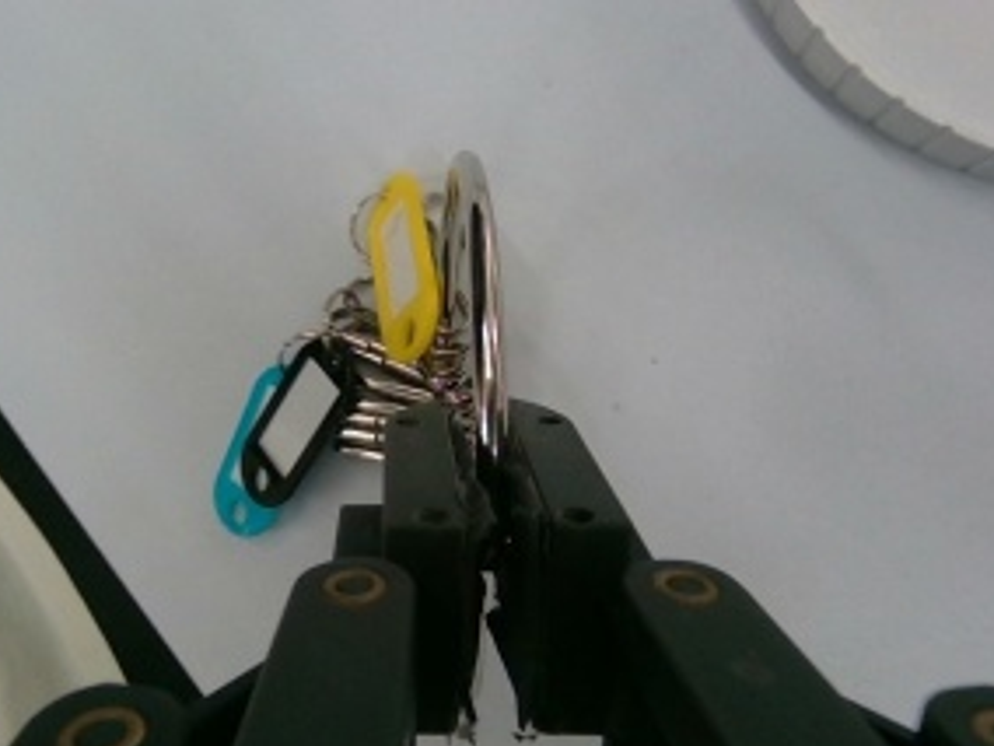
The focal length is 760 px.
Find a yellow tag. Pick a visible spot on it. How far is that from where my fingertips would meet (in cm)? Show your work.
Where the fingertips would meet: pixel (468, 464), depth ≈ 11.2 cm
Yellow tag: pixel (407, 281), depth ≈ 17.3 cm
Forward = object depth - fingertip depth = 17.3 - 11.2 = 6.1 cm
Right of the fingertips ≈ -0.9 cm
Down from the fingertips ≈ -3.8 cm
Total distance = sqrt(forward^2 + right^2 + down^2) = sqrt(6.1^2 + (-0.9)^2 + (-3.8)^2) = 7.2 cm
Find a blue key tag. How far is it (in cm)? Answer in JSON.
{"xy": [246, 516], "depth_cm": 20.6}
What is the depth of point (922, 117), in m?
0.14
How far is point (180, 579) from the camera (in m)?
0.22
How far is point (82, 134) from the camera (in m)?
0.21
